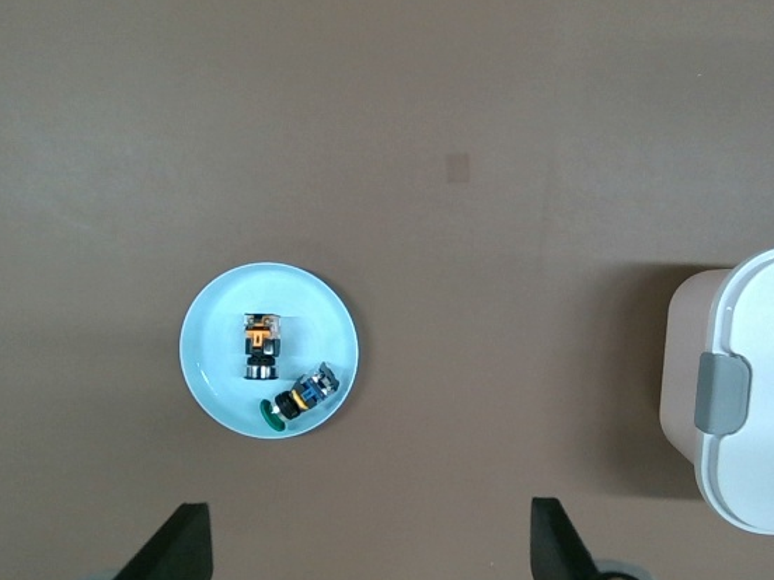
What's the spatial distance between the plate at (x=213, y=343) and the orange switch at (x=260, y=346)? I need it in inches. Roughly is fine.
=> 3 inches
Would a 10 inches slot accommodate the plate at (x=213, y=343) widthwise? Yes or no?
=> Yes
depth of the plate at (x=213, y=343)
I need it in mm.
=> 578 millimeters
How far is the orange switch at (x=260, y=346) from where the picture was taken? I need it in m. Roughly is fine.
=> 0.54 meters
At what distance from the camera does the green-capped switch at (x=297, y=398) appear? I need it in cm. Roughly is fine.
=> 55 centimeters
